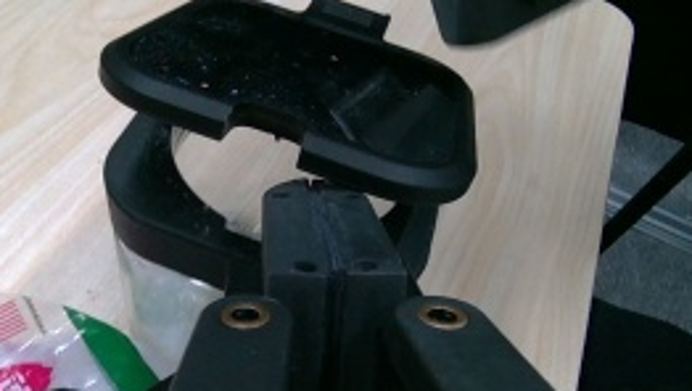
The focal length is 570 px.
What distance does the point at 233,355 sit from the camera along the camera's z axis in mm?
65

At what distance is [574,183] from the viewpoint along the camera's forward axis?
278 millimetres

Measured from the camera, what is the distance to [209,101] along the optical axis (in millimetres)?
116

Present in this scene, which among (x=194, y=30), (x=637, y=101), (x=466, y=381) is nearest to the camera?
(x=466, y=381)

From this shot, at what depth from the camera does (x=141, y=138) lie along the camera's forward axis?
128 mm

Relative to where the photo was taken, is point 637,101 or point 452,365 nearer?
point 452,365

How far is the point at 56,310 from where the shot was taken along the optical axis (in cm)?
14.8

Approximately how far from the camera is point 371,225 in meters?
0.098

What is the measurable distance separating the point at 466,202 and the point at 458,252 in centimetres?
2.8

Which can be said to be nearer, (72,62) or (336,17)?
(336,17)

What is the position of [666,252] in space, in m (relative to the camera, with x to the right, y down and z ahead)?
(0.599, 0.110, 1.160)

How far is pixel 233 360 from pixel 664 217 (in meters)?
1.316

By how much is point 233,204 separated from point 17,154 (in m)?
0.089

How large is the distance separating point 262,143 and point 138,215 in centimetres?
13.7

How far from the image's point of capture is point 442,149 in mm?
128

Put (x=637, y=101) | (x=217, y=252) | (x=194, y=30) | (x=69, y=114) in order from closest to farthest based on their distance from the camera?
(x=217, y=252), (x=194, y=30), (x=69, y=114), (x=637, y=101)

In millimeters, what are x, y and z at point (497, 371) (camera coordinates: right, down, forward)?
(17, 20, 66)

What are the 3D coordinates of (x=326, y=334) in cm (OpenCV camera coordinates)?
(-0.3, 2.0, 8.4)

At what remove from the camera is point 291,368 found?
69mm

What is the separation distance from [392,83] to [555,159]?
0.552 ft

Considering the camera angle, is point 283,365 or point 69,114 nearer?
point 283,365

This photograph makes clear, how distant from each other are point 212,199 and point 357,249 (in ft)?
0.474

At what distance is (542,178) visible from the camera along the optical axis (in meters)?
0.275
